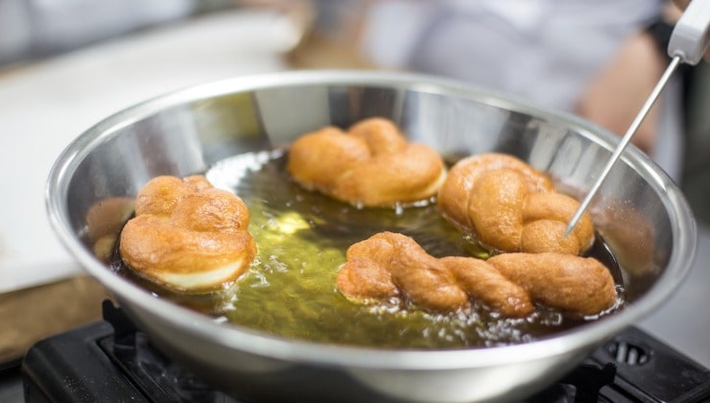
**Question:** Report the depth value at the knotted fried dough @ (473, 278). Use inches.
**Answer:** Approximately 23.6 inches.

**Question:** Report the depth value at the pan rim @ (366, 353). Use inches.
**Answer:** Approximately 19.1 inches.

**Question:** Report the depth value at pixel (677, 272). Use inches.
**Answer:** Approximately 21.4 inches.

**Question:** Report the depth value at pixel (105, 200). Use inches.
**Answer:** Approximately 25.9 inches.

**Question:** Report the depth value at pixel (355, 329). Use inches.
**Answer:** Approximately 22.9 inches.

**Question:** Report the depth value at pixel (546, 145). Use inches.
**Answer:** Approximately 29.2 inches.

